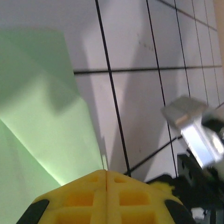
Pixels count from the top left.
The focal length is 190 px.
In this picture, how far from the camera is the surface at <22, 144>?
109mm
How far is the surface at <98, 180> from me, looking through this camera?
79mm
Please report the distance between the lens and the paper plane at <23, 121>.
110mm
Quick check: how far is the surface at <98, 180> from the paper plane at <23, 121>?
63mm
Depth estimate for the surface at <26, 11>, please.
118mm
